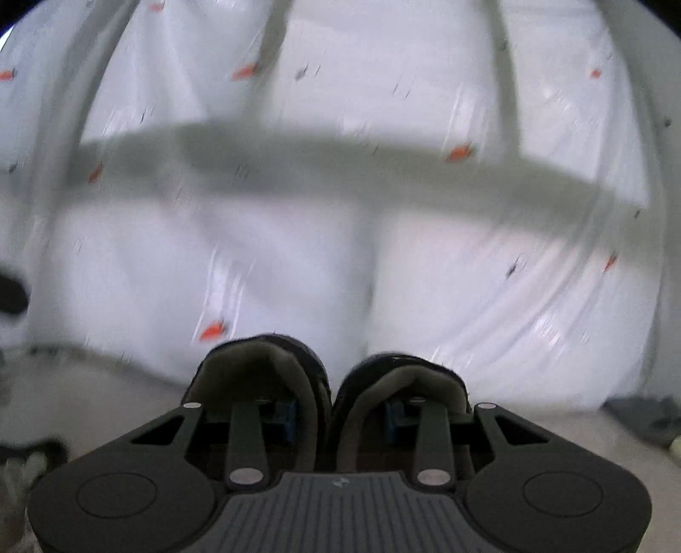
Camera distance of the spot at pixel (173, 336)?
62.6 cm
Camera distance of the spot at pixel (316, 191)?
57.7 cm
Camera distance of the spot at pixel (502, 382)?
64.8 cm
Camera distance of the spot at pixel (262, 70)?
53.8 cm
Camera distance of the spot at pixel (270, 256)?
59.5 cm
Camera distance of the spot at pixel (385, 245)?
59.7 cm
